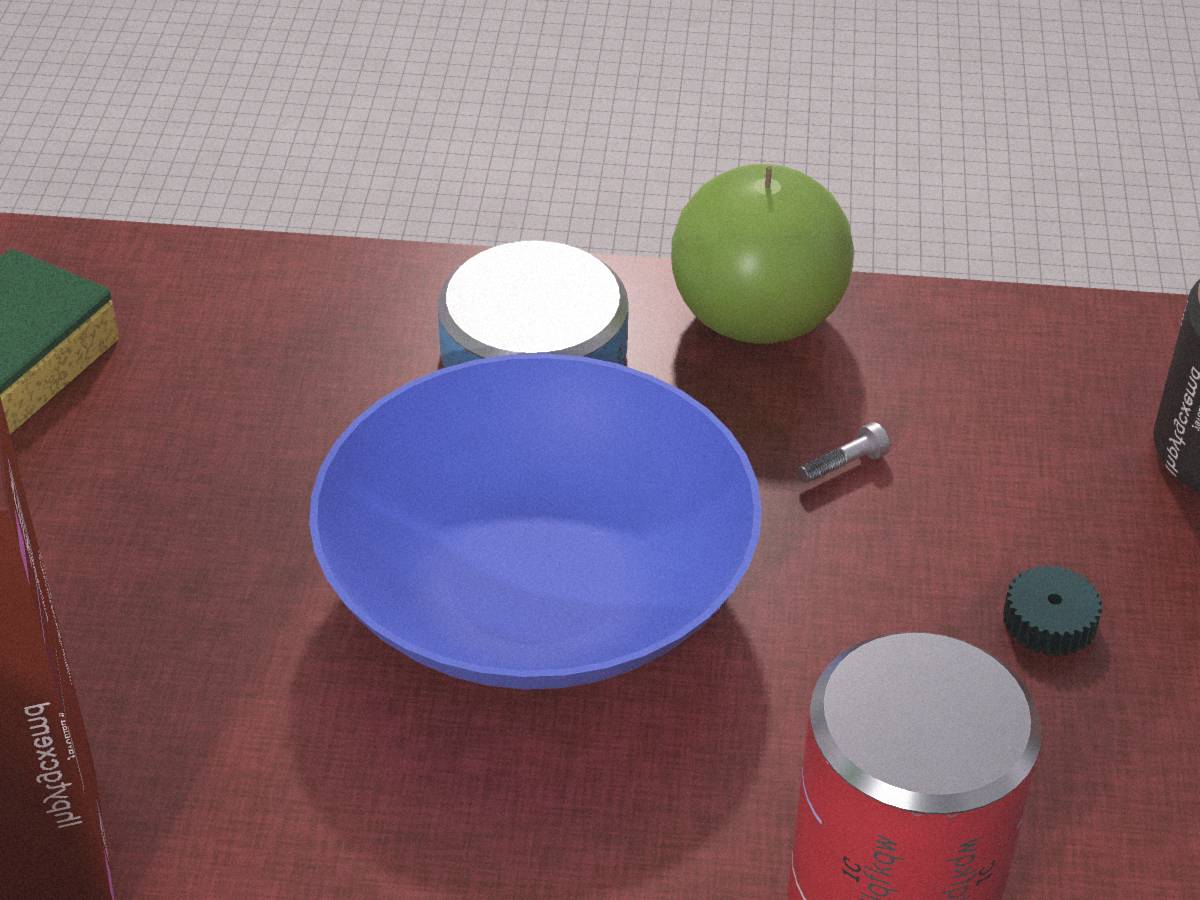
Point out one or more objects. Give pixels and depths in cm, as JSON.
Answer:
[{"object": "can", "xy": [913, 773], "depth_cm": 65.9}, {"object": "bolt", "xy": [865, 444], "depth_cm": 90.8}]

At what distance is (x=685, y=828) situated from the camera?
77.7 cm

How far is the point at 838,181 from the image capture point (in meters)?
2.516

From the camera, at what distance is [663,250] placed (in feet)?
7.937

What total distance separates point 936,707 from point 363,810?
8.92 inches

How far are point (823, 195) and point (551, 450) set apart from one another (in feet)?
0.556

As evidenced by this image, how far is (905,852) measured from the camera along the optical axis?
2.194ft

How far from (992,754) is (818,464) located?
0.253 m

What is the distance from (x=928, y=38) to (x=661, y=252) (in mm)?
569

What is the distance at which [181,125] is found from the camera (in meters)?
2.586

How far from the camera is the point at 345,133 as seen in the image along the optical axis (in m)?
2.577

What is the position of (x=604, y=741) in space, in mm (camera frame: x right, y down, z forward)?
(2, 111, 805)

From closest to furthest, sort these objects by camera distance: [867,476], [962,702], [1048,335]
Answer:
[962,702] < [867,476] < [1048,335]

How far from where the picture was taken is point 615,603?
0.850 meters

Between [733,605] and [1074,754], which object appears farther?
[733,605]

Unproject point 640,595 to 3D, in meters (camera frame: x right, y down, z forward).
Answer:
(0.016, 0.059, 0.853)

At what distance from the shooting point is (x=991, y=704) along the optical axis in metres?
0.679

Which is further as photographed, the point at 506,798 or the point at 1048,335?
the point at 1048,335
